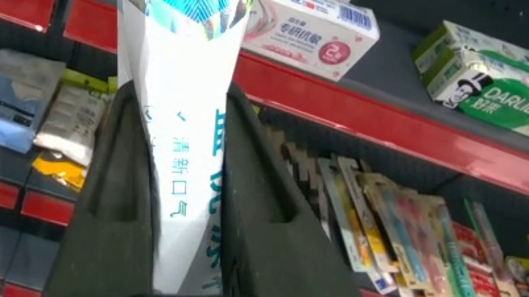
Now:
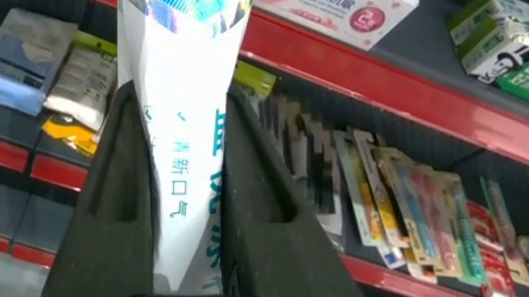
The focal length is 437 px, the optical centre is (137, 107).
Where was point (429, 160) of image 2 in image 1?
[413, 184]
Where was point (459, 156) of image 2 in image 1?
[442, 179]
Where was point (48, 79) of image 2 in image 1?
[37, 117]
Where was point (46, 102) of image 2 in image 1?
[36, 139]
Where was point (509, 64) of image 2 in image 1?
[469, 89]
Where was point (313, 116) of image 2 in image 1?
[297, 145]
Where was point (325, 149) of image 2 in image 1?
[310, 177]
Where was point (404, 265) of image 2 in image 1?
[395, 291]
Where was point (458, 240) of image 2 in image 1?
[447, 263]
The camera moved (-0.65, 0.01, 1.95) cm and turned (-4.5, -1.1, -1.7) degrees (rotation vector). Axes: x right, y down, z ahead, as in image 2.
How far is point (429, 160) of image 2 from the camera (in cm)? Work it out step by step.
Match in image 1: (413, 184)
Lens distortion: small
Without the rotation = (413, 184) rotated by (4.5, 1.1, 1.7) degrees = (420, 158)
Parallax in x = 420 - 429 = -9 px, too small to triangulate
Depth ≈ 93.8 cm
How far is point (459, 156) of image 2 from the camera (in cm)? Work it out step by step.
Match in image 1: (442, 179)
Lens distortion: small
Without the rotation = (442, 179) rotated by (4.5, 1.1, 1.7) degrees = (450, 154)
Parallax in x = 450 - 459 = -9 px, too small to triangulate
Depth ≈ 92.2 cm
